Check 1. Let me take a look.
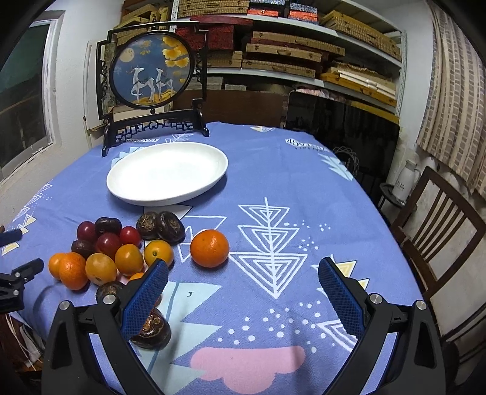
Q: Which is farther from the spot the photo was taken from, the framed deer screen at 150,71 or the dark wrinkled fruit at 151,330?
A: The framed deer screen
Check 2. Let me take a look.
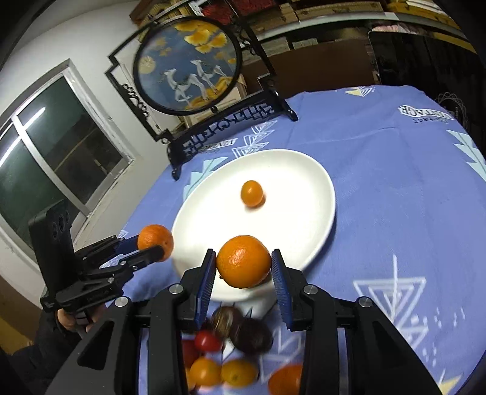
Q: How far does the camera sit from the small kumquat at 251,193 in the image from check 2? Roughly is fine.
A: Around 11 inches
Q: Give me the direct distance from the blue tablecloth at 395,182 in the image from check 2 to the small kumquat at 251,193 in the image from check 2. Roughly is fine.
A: Around 8 inches
